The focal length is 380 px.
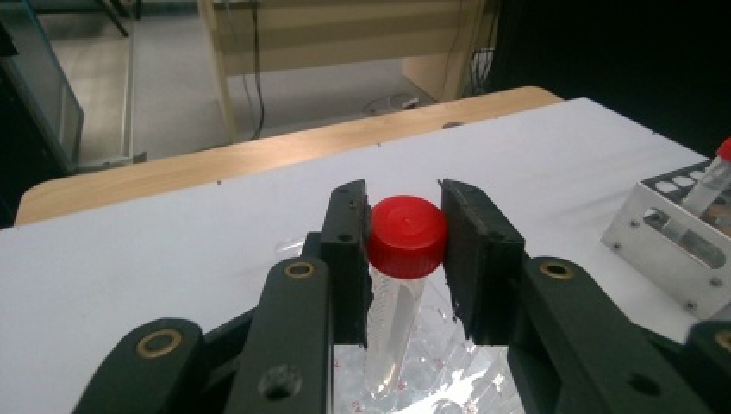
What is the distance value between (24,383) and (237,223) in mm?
184

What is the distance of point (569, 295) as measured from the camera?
6.5 cm

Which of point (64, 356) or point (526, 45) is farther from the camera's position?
point (526, 45)

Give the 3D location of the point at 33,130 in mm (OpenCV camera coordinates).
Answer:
(-993, -231, 1112)

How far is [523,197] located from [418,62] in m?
1.898

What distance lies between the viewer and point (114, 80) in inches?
85.22

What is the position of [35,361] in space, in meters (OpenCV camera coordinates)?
(-0.225, 0.105, 0.254)

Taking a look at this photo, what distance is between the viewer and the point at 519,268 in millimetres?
78

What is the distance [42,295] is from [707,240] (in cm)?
51.9

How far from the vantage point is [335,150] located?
500 mm

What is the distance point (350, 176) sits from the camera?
1.407 ft

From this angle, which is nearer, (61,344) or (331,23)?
(61,344)

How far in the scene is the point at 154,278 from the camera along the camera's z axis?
1.017 ft

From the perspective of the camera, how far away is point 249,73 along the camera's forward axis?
1.467m

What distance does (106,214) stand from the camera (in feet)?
1.192

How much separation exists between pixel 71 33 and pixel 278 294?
12.014 feet

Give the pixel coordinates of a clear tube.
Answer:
(395, 328)

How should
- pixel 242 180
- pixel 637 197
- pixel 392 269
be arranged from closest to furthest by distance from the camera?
1. pixel 392 269
2. pixel 637 197
3. pixel 242 180
